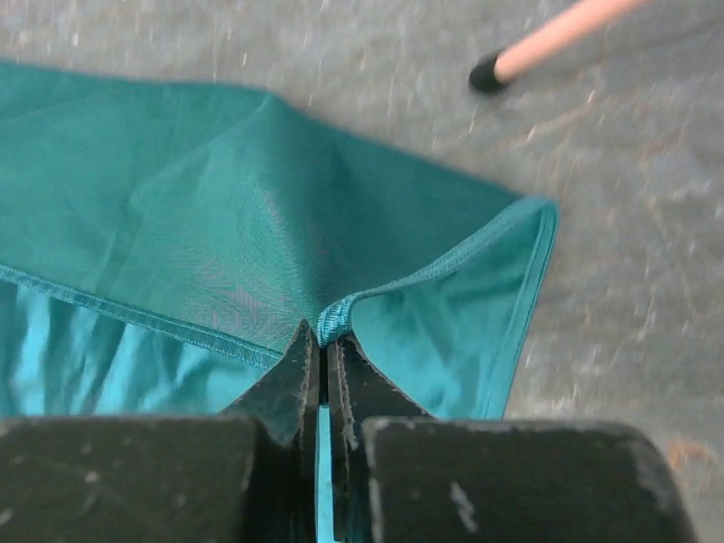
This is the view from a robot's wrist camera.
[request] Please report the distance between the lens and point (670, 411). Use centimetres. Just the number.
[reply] 23.4
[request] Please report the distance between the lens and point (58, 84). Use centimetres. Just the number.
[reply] 36.4
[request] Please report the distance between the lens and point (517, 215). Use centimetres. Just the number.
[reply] 26.5
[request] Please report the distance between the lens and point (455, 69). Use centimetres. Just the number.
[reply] 29.3
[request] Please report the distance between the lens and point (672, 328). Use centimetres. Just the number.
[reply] 24.0
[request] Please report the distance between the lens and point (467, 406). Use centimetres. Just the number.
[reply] 25.1
